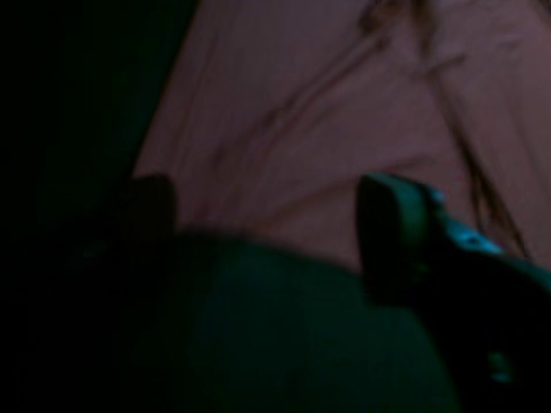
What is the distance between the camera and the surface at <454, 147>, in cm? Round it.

29 cm

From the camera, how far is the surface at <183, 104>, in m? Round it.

0.17 m

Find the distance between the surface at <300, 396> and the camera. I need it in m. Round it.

0.18 m

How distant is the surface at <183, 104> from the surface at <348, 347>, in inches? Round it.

7 in

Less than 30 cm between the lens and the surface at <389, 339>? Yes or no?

yes

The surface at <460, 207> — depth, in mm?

283 mm

